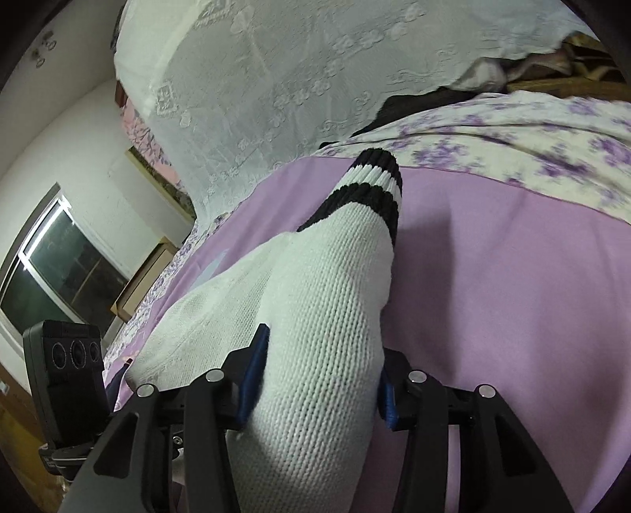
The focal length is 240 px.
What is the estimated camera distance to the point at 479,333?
110 millimetres

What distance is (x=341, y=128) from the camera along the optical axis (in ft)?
1.71

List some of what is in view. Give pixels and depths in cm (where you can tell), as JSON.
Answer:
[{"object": "window", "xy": [51, 268]}, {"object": "floral bedspread", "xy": [532, 130]}, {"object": "wooden box", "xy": [145, 276], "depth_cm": 134.2}, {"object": "white lace cover", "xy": [296, 71]}, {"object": "cuff", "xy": [370, 185], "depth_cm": 14.8}, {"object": "sock", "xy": [327, 315], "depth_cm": 9.4}]

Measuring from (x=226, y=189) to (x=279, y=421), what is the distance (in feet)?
2.91

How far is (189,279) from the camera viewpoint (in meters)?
0.54

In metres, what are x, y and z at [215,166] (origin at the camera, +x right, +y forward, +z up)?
(-0.375, 0.783, 0.378)

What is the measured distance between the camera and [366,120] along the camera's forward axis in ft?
1.55

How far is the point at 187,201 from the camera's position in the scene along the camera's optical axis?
1.51 m

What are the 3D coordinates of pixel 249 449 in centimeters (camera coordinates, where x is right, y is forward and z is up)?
(-2.4, 6.5, -6.3)

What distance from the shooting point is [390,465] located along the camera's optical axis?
0.287 feet

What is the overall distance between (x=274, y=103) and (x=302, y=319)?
2.076ft

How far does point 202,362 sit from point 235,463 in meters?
0.09

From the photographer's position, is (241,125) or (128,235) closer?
(241,125)

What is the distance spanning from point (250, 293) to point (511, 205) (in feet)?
0.72

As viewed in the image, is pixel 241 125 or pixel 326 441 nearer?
pixel 326 441

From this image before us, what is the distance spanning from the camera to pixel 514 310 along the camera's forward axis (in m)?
0.10

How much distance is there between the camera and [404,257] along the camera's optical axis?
0.19m

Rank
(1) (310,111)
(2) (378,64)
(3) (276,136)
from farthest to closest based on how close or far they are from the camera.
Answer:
1. (3) (276,136)
2. (1) (310,111)
3. (2) (378,64)
